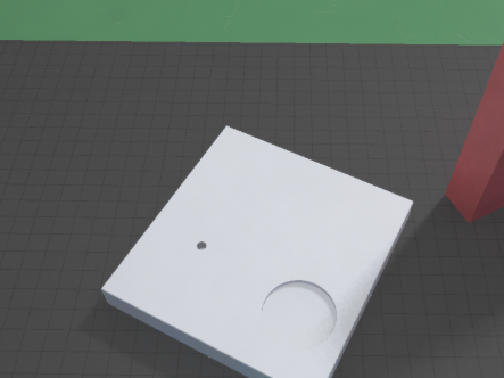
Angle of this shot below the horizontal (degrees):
54 degrees
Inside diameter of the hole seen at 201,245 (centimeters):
0.7 centimetres
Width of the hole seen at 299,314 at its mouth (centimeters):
4.7 centimetres
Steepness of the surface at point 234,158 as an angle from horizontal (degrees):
0 degrees
